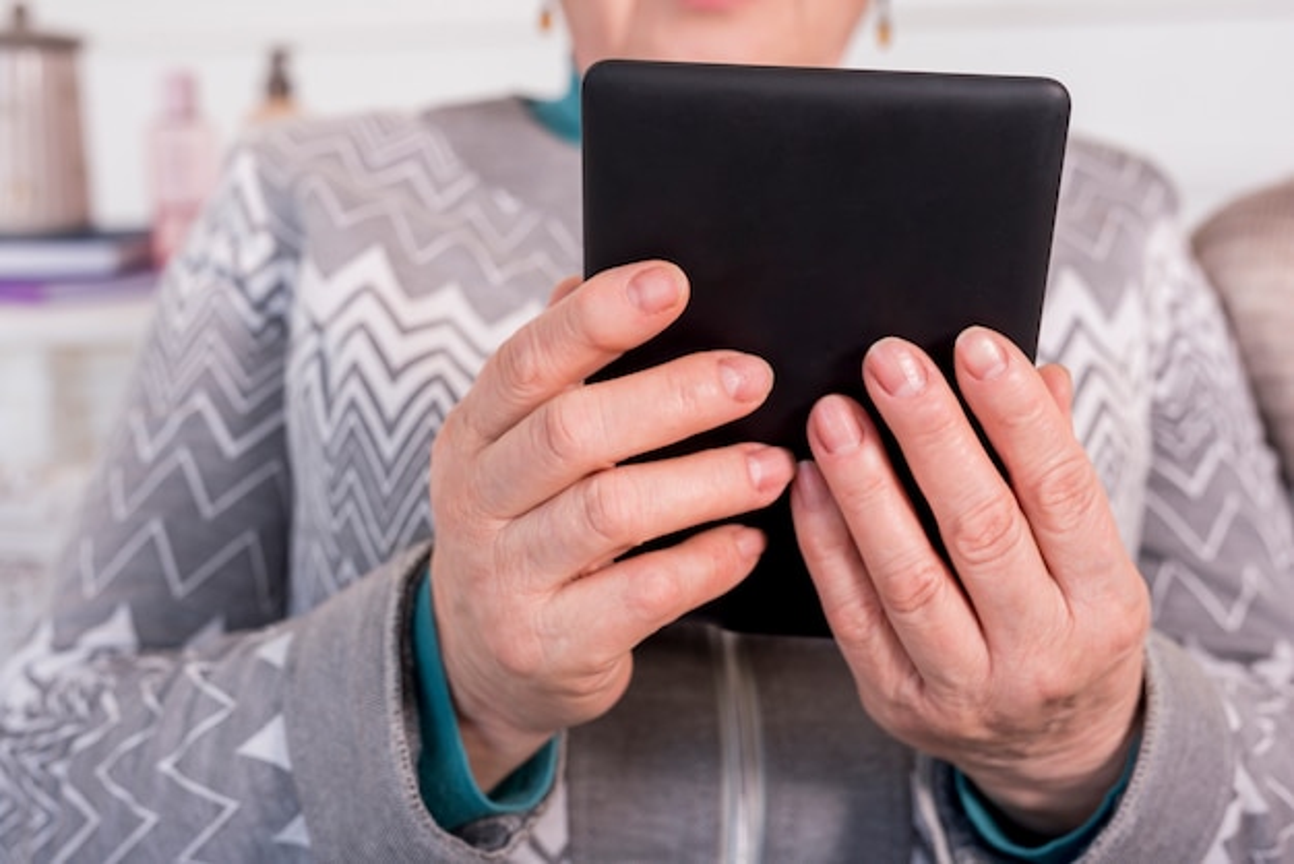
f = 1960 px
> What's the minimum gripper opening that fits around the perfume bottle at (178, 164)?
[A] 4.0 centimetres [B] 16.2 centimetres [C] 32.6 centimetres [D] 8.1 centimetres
A
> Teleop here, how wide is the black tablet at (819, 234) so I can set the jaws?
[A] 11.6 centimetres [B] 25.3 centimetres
A
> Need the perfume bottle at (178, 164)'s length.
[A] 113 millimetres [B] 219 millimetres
A
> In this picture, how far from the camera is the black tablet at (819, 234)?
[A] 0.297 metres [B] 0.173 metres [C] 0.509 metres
C
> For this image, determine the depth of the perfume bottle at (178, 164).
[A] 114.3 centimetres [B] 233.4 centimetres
A
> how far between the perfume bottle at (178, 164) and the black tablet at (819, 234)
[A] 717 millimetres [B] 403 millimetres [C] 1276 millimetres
A
